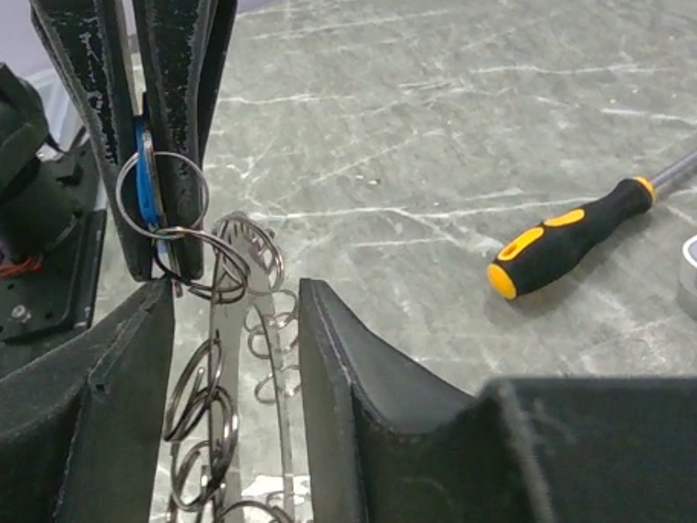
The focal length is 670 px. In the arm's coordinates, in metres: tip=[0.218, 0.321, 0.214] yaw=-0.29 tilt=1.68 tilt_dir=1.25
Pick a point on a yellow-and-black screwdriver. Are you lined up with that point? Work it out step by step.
Yellow-and-black screwdriver: pixel (540, 256)
Spot straight below the gripper: (237, 294)
Offset right in the image ≈ 0.097 m
Offset up in the image ≈ 0.137 m
Image right, in the arm's axes = (cos(yaw), sin(yaw)) = (cos(-0.29), sin(-0.29)) = (0.958, -0.286)
Image up, in the arm's axes = (-sin(yaw), cos(yaw)) = (0.286, 0.958)
Move = offset right * image right + offset up * image up = 0.097 * (0.958, -0.286) + 0.137 * (0.286, 0.958) = (0.132, 0.104) m
Goal = tip + move = (0.218, 0.321) + (0.132, 0.104) = (0.350, 0.425) m
Length of the move = sqrt(0.132^2 + 0.104^2) = 0.168 m
Lined up (within 0.02 m)? 0.168 >= 0.02, so no
